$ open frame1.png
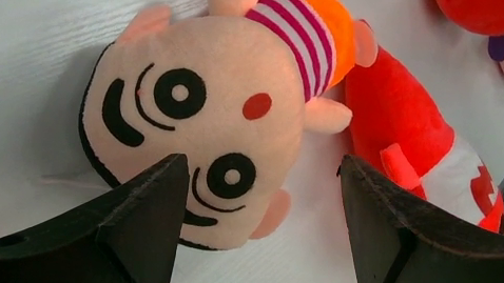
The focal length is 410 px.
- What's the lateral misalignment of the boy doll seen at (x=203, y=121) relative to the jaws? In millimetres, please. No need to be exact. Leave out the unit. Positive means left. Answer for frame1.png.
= +25
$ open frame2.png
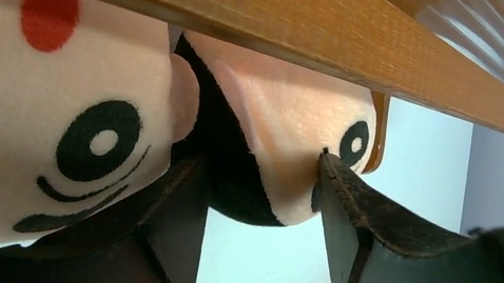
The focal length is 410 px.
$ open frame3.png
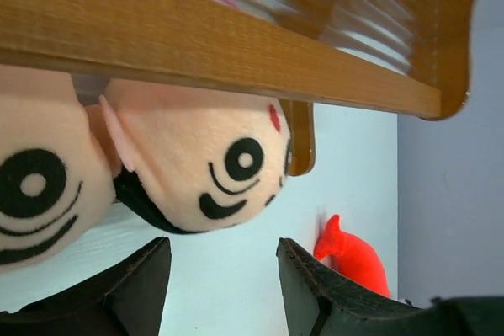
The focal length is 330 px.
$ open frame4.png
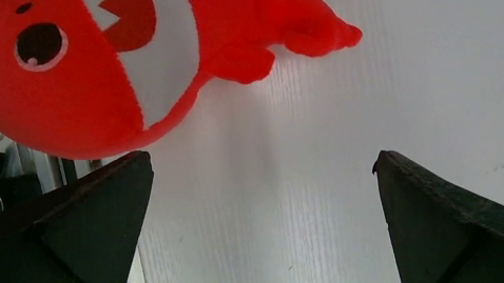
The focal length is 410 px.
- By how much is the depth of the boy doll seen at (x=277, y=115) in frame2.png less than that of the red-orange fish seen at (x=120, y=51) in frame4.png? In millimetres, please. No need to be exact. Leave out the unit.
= 63
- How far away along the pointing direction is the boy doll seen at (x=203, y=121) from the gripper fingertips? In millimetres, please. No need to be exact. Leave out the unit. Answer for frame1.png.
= 24
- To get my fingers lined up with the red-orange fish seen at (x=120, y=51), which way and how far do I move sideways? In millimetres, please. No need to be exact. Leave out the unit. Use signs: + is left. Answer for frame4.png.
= +68
